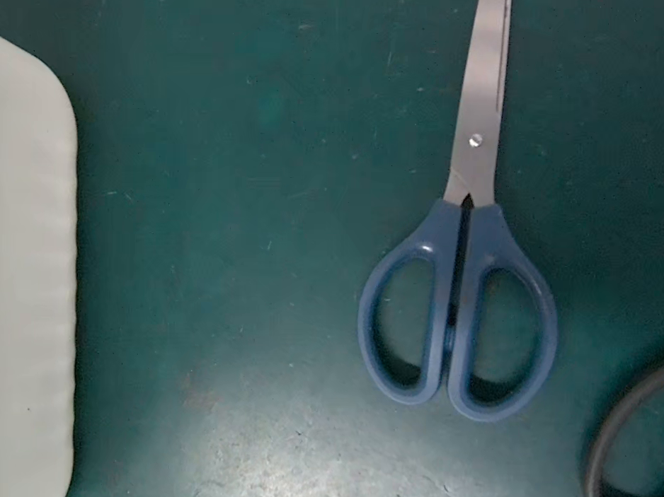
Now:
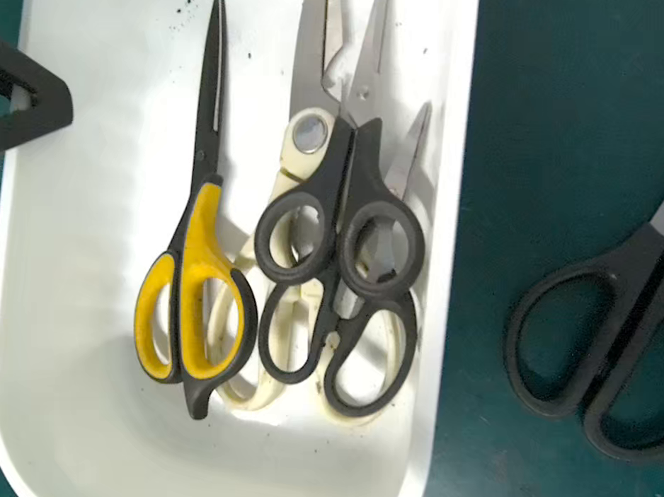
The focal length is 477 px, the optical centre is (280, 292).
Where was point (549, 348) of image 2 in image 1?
[193, 269]
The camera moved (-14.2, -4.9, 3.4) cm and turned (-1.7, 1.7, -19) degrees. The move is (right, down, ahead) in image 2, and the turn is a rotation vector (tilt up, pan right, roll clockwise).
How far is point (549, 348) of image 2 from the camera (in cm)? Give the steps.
Match in image 1: (193, 269)
Lens distortion: small
With the camera's turn undone = (193, 269) rotated by (1.7, -1.7, 19) degrees = (193, 225)
Disparity in x = 193 − 549 = -356 px
Pixels from centre = 193 − 280 = -87 px
Depth = (focal length × move right − pixels from centre × move ahead) / disparity = (477 × (-14.2) − (-87) × 3.4) / (-356) = (-6773.4 − (-295.8)) / (-356) = -6477.6 / (-356) = 18.2 cm
